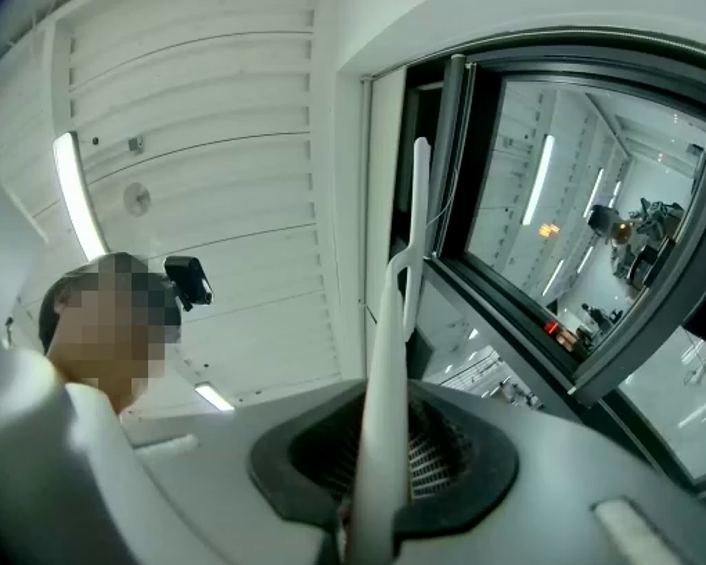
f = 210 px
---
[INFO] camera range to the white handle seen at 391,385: 9 centimetres
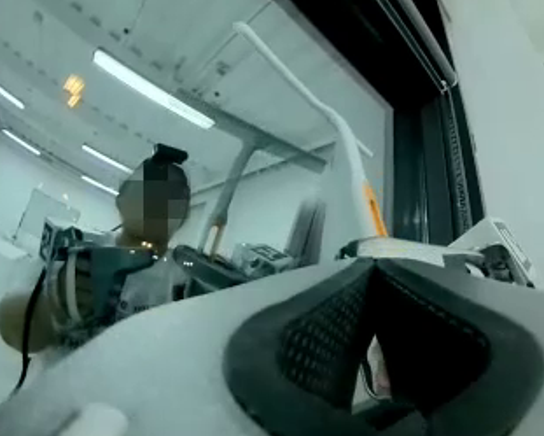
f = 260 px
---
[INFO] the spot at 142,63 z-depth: 214 centimetres
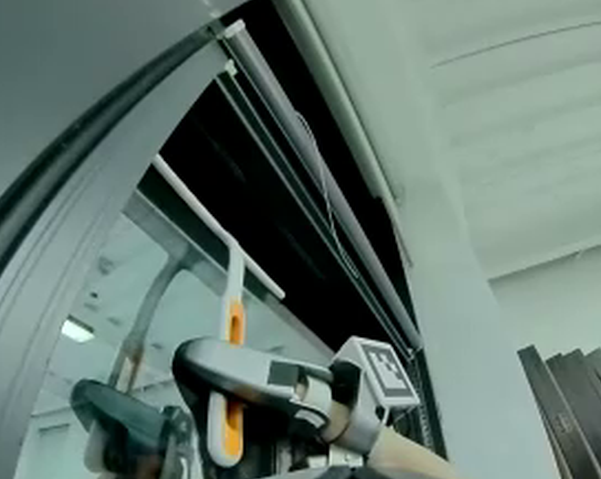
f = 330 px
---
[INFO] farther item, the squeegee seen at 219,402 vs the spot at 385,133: the spot at 385,133
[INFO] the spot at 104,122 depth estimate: 16 centimetres
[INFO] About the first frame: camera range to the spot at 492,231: 252 centimetres
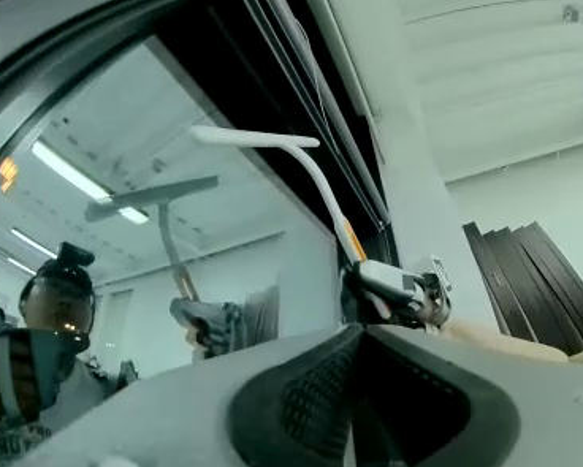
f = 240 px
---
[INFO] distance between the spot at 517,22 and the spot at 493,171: 108 centimetres
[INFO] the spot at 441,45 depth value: 100 centimetres
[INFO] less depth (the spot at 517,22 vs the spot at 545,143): the spot at 517,22
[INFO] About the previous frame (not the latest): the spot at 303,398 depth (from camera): 20 centimetres
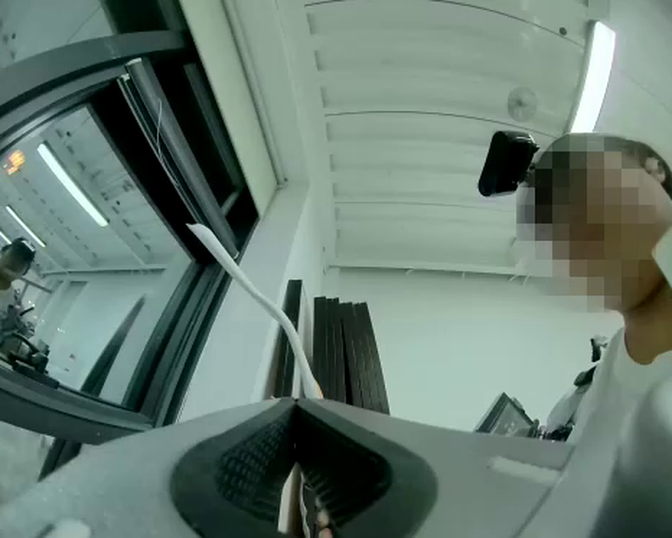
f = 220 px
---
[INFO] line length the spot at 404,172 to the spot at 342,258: 87 centimetres
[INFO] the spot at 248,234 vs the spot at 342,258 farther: the spot at 342,258
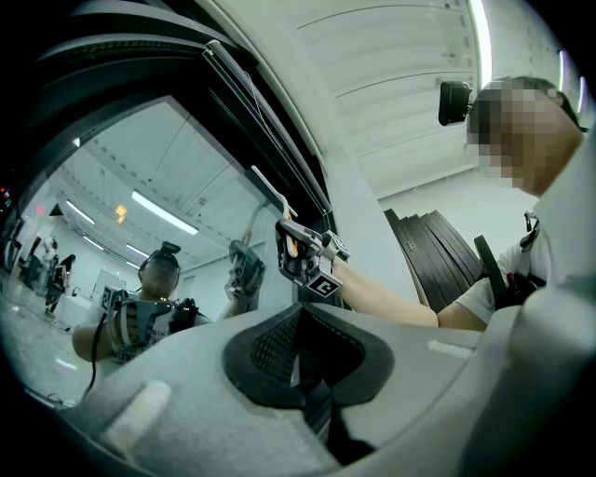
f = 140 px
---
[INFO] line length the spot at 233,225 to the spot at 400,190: 274 centimetres
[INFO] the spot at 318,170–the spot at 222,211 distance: 177 centimetres
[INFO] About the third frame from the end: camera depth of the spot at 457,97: 126 centimetres
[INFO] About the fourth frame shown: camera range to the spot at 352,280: 24 centimetres
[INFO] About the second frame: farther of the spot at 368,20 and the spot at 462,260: the spot at 368,20
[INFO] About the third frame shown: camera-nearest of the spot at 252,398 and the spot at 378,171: the spot at 252,398
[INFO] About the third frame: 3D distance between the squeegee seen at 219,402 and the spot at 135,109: 18 centimetres
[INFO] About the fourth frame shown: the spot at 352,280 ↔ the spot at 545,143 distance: 226 centimetres
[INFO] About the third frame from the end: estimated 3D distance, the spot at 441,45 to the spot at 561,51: 102 centimetres
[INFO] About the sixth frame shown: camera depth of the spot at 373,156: 141 centimetres
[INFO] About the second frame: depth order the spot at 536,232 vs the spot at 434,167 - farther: the spot at 434,167
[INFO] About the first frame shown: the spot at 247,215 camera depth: 156 centimetres
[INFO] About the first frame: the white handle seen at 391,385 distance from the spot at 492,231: 322 centimetres
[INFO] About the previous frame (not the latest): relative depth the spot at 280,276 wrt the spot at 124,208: -107 centimetres
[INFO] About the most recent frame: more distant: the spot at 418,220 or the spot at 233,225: the spot at 233,225
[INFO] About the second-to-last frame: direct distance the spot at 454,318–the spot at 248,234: 149 centimetres
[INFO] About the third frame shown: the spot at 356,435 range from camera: 19 centimetres
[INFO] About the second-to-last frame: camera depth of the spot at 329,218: 187 centimetres
